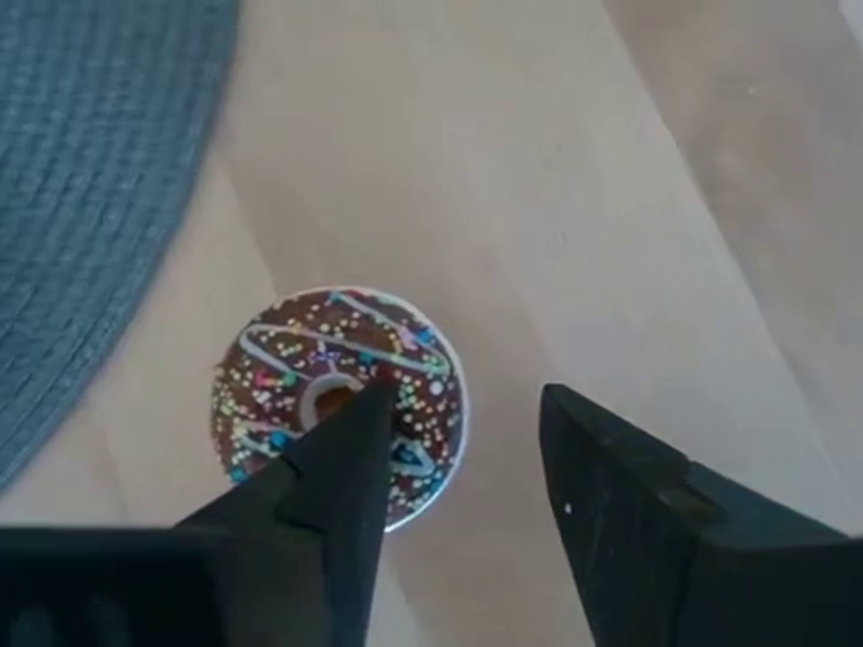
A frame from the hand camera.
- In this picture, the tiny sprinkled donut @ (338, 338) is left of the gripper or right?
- Left.
